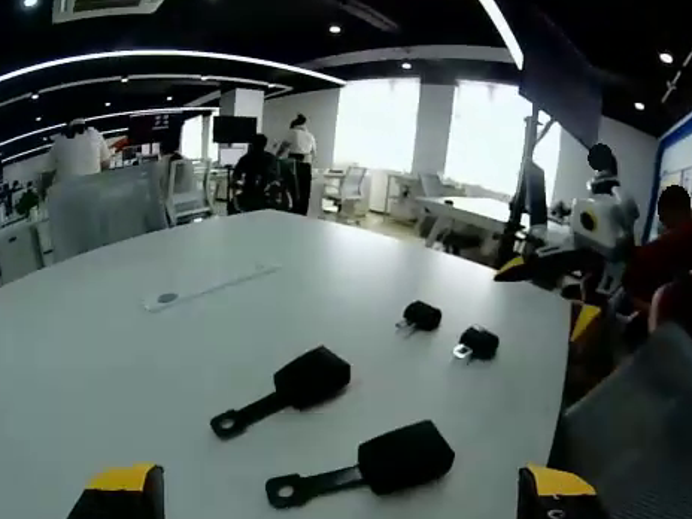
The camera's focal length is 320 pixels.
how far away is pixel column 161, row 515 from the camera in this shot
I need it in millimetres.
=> 60 mm
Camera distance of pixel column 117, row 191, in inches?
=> 35 in
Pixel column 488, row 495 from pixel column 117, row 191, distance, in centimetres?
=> 126 cm
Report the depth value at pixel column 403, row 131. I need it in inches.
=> 181 in
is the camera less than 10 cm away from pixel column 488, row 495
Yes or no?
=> No
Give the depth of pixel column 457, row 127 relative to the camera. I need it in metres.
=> 4.16 m
